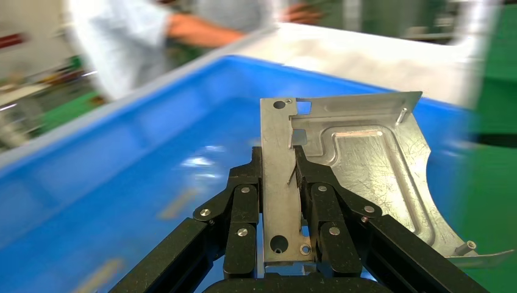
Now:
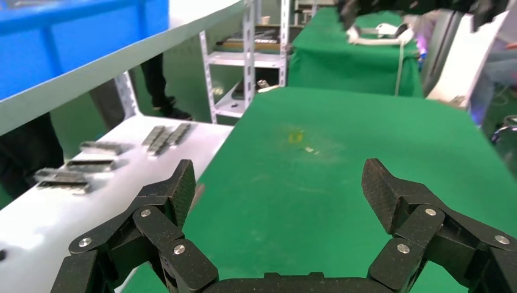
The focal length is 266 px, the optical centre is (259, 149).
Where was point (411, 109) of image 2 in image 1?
out of view
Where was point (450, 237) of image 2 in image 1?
on the gripper
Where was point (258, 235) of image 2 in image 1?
out of view
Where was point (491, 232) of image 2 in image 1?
on the gripper
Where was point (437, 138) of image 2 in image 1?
out of view
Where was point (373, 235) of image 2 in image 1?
out of view
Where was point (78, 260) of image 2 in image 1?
on the gripper
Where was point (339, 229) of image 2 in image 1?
out of view
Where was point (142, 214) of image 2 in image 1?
on the gripper
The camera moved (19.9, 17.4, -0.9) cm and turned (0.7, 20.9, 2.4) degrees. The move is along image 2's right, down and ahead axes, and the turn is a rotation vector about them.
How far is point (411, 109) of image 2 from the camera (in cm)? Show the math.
In image 1: out of view, so can't triangulate
Estimated depth: about 76.8 cm
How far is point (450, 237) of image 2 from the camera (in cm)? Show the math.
In image 1: it moves with the camera, so can't triangulate
Estimated depth: about 9.7 cm
